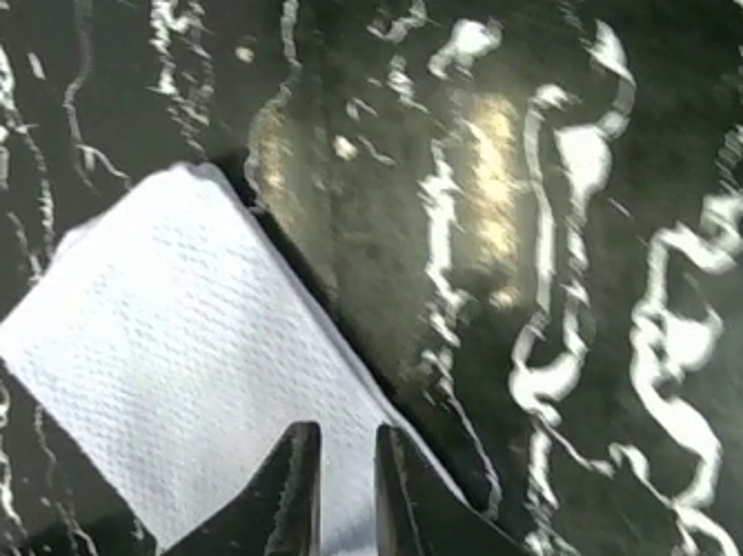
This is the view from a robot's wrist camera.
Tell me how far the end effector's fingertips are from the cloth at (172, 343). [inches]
8.0 in.
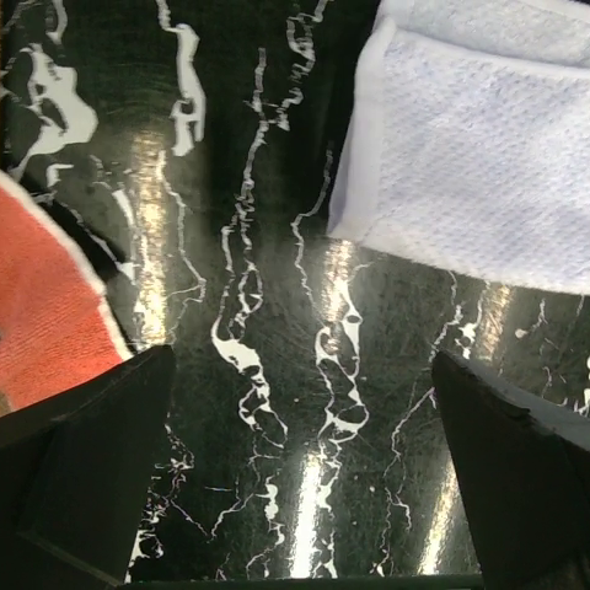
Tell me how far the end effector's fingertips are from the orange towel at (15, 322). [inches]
5.4 in.
